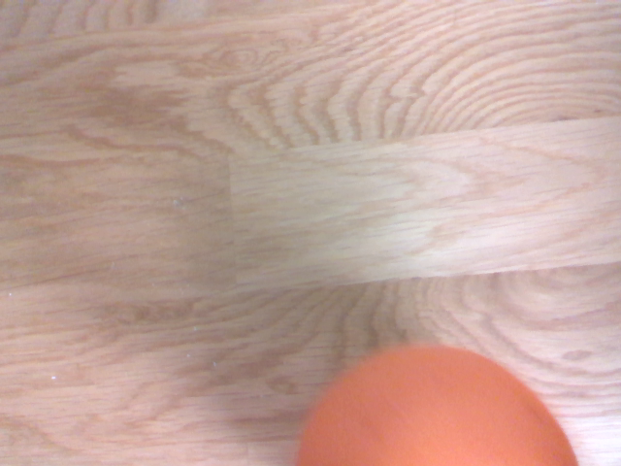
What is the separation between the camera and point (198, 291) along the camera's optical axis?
212mm

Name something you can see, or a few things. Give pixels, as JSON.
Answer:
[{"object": "orange", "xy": [437, 413]}]

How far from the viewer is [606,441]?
202 mm

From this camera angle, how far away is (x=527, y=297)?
0.207m

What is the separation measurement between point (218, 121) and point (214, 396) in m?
0.099

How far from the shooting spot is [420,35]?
0.213 metres

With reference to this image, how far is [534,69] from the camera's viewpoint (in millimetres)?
210

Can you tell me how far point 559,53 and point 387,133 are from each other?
0.066 metres

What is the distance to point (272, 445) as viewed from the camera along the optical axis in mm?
209

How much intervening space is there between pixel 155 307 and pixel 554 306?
0.140m

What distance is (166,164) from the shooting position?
0.704 feet

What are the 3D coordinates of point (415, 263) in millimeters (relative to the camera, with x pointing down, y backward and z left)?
(13, -210, -37)

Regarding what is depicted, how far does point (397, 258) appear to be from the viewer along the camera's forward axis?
0.689ft

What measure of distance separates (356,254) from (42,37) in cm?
13.9

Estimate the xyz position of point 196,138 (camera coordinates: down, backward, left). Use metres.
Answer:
(-0.032, -0.214, 0.042)
